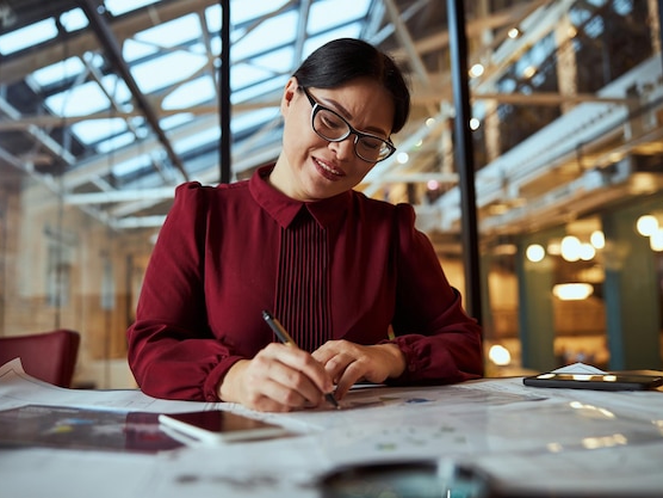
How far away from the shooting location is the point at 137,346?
1167mm

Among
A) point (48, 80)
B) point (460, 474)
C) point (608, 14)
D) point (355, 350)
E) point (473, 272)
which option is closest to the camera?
point (460, 474)

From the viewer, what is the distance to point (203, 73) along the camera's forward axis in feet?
11.7

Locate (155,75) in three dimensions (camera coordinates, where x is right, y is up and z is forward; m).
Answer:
(-1.11, 1.09, 3.77)

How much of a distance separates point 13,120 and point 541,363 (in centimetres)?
390

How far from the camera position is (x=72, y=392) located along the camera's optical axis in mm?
1071

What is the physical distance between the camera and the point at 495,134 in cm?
406

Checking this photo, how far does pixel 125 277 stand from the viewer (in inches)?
146

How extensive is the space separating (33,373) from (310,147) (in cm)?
97

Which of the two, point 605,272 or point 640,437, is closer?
point 640,437

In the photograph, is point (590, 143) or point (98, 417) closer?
point (98, 417)

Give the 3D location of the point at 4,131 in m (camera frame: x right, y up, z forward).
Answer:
(-1.70, 0.61, 3.09)

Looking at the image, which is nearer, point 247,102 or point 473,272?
point 473,272

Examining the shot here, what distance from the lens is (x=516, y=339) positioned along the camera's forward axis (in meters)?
4.12

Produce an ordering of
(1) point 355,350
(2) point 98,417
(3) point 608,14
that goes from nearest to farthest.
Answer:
(2) point 98,417 < (1) point 355,350 < (3) point 608,14

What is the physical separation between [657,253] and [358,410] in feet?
12.6

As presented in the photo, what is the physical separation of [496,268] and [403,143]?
1.08 meters

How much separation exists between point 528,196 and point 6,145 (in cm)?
361

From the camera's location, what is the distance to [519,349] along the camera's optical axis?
165 inches

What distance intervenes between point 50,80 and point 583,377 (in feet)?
10.4

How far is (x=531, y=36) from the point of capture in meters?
4.21

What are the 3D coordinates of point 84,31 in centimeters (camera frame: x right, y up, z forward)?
(-134, 118, 324)

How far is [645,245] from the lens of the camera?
418 centimetres
